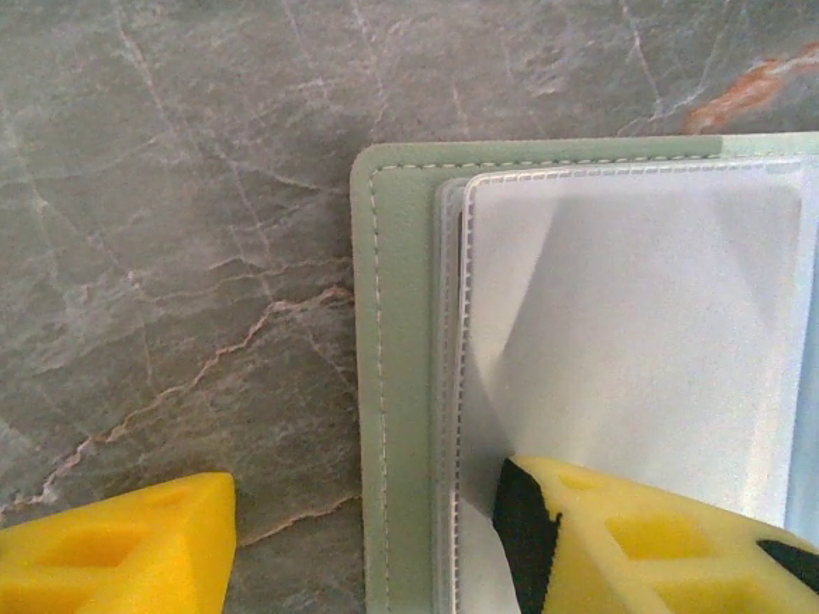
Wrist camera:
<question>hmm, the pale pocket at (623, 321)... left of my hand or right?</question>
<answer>right</answer>
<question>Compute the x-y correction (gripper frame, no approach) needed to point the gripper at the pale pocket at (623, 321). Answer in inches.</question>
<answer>right: 1.7 / up: 1.0</answer>
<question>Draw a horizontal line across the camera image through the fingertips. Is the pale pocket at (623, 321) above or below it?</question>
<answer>above</answer>
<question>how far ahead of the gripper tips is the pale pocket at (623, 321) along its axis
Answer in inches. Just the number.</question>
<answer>0.5</answer>
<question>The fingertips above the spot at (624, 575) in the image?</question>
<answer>yes</answer>
